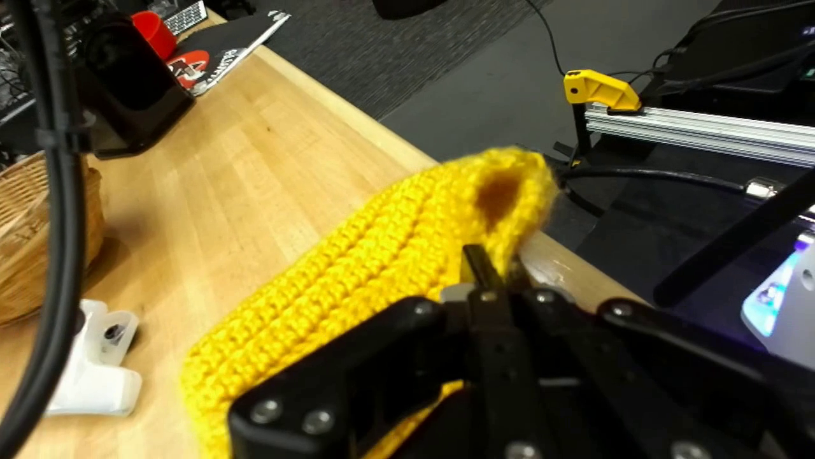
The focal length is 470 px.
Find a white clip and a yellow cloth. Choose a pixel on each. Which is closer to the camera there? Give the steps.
White clip: pixel (100, 386), depth ≈ 27.5 cm
Yellow cloth: pixel (476, 201), depth ≈ 17.6 cm
Compare the depths: 17.6 < 27.5
Closer: yellow cloth
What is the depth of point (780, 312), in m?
0.304
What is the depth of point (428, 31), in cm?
303.8
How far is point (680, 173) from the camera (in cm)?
40.7
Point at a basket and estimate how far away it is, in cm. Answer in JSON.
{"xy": [23, 180], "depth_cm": 43.8}
